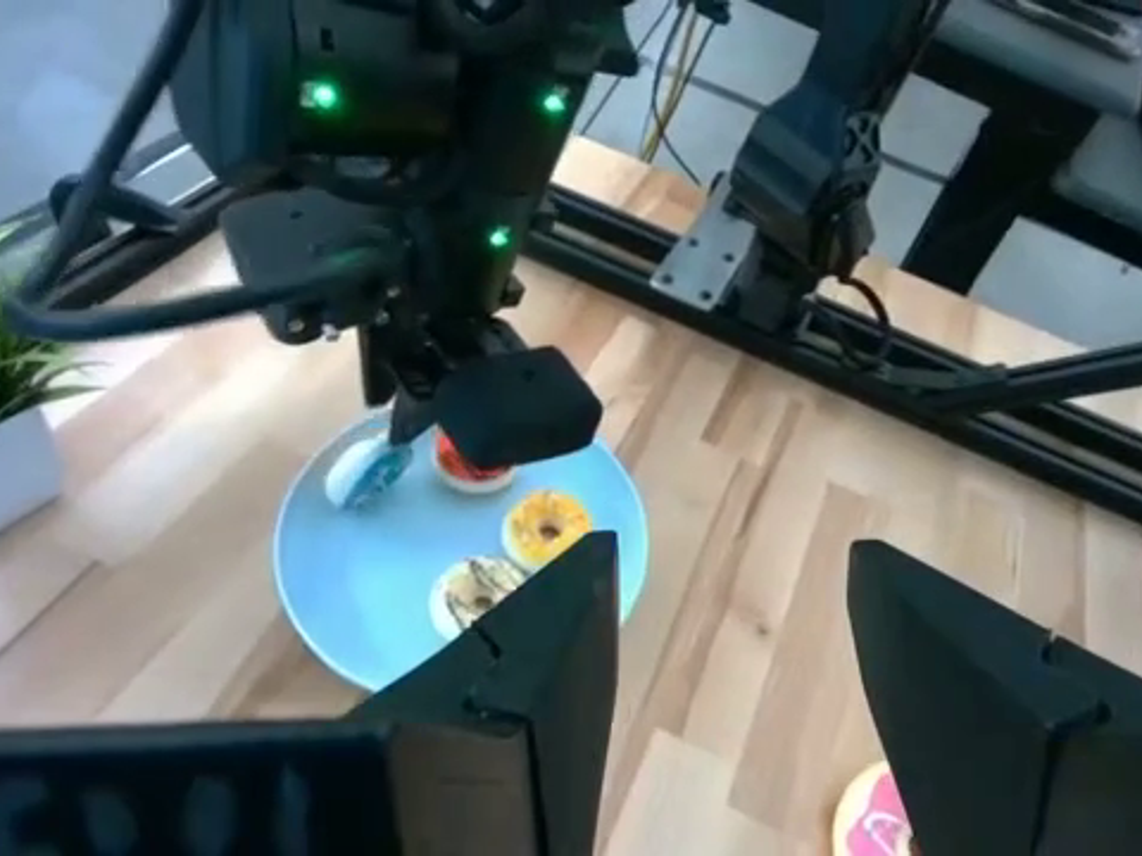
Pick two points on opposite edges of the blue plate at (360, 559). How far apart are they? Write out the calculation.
True size: about 18.7 cm
Edges: (277, 581), (632, 480)
Size in pixels = sqrt((632 - 277)^2 + (581 - 480)^2) = 369 px
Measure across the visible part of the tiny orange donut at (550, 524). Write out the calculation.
True size: about 4.6 cm
Edges: (509, 553), (576, 499)
Size in pixels = sqrt((576 - 509)^2 + (553 - 499)^2) = 86 px
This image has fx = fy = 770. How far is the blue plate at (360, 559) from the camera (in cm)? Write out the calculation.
Distance = focal length * true size / size in pixels = 770 * 18.7 / 369 = 39.0 cm
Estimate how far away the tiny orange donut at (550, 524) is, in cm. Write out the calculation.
Distance = focal length * true size / size in pixels = 770 * 4.6 / 86 = 41.2 cm
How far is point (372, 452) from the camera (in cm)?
40.5
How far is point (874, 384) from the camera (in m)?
0.547
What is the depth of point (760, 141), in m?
0.462
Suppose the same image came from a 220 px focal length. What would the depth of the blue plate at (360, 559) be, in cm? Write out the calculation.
Distance = focal length * true size / size in pixels = 220 * 18.7 / 369 = 11.1 cm
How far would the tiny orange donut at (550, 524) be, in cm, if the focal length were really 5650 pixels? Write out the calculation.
Distance = focal length * true size / size in pixels = 5650 * 4.6 / 86 = 302.2 cm
